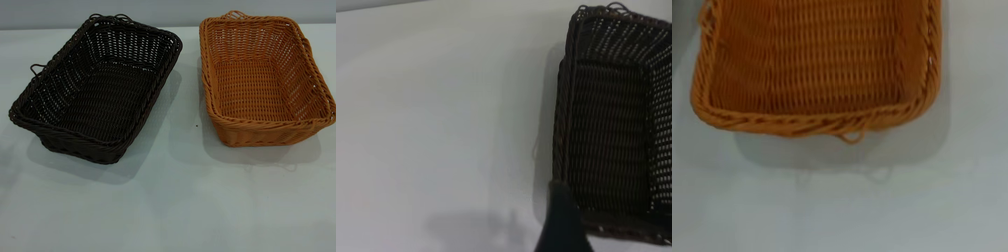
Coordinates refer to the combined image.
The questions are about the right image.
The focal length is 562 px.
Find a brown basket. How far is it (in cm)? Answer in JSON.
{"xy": [821, 19], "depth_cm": 54.4}
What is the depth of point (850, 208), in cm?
47.7
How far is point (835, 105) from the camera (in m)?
0.507
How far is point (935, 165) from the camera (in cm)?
47.5
